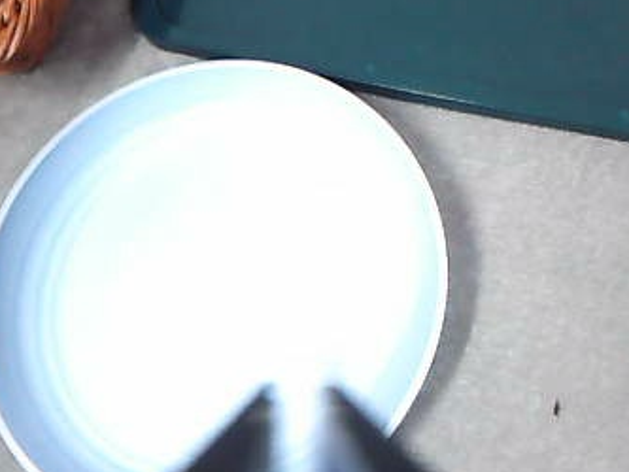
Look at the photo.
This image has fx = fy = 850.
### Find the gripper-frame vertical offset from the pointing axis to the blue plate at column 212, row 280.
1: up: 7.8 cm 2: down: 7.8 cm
2

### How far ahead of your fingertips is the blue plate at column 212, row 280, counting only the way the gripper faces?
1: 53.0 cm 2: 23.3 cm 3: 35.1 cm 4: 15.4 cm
2

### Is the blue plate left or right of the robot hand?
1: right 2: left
2

